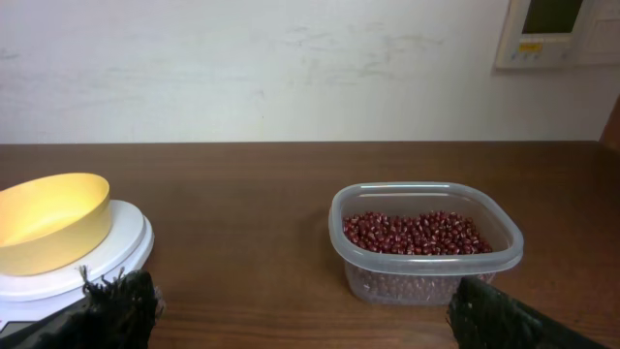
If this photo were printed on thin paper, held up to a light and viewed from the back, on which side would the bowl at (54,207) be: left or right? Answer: Right.
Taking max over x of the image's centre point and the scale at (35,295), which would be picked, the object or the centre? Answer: The centre.
